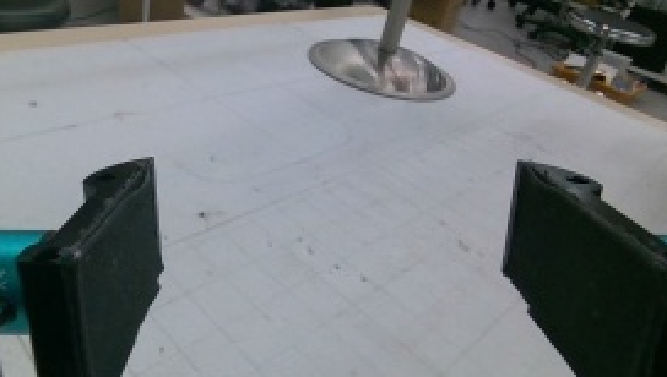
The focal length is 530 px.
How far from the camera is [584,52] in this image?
119.35 inches

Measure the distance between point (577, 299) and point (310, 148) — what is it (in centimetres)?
28.7

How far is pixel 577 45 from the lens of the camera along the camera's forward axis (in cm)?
342.0

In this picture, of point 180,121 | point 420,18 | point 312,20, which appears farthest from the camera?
point 420,18

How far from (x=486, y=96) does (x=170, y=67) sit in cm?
30.4

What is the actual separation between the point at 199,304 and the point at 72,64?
26.2 centimetres

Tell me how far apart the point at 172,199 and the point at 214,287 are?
2.69 inches

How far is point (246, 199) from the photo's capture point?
29.8cm

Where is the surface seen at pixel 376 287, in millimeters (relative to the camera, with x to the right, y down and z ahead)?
(20, 48, 263)

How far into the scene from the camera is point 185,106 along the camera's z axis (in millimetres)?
375

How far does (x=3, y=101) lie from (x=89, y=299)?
1.060 feet

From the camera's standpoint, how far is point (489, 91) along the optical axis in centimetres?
55.2

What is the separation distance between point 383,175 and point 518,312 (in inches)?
4.86

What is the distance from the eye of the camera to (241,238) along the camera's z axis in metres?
0.269

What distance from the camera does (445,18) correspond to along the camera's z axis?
3001 mm

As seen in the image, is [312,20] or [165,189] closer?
[165,189]

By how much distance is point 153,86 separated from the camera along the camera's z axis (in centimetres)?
39.1

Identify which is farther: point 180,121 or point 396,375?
point 180,121

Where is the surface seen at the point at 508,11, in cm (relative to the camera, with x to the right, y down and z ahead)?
(127.1, -130.3, 397.4)

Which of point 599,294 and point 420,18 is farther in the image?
point 420,18

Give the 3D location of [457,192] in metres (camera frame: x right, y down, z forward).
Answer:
(0.081, 0.002, 0.361)

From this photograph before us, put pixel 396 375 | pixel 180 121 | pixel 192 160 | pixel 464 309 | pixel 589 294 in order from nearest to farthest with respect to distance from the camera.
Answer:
pixel 589 294, pixel 396 375, pixel 464 309, pixel 192 160, pixel 180 121

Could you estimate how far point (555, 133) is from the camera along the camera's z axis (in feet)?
1.622
